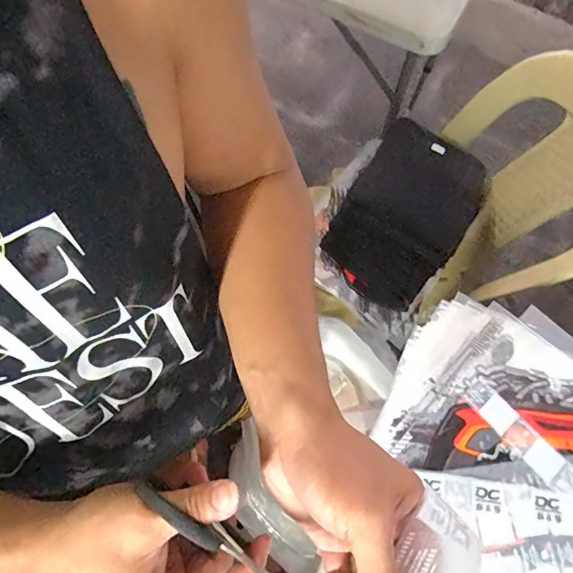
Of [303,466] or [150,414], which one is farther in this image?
[150,414]

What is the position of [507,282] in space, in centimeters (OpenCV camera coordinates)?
(39.9, -0.8, 80.4)

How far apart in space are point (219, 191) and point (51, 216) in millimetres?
172

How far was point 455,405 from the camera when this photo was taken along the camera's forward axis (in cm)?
56.3

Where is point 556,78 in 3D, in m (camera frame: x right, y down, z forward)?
(0.529, -0.407, 0.872)

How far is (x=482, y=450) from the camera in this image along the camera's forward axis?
1.796ft

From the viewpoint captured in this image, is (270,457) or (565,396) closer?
(270,457)

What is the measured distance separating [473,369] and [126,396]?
451 millimetres

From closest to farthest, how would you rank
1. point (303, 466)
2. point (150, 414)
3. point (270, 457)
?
point (303, 466) → point (270, 457) → point (150, 414)

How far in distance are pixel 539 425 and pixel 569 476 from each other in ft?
0.207

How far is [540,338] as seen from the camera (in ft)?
2.023

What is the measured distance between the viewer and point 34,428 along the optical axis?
285 millimetres

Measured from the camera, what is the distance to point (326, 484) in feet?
0.751

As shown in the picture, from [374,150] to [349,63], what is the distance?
0.871m

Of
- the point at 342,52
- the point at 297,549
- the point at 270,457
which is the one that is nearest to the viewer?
the point at 270,457

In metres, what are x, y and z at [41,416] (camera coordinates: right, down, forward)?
(-0.154, 0.082, 0.278)

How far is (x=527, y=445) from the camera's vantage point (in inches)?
21.73

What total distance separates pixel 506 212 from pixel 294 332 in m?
0.819

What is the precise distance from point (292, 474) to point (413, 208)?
0.770 metres

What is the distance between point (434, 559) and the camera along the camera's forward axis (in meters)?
0.231

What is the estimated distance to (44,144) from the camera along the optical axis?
0.560ft

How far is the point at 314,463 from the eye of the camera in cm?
23.7

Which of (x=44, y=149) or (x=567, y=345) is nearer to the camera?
(x=44, y=149)
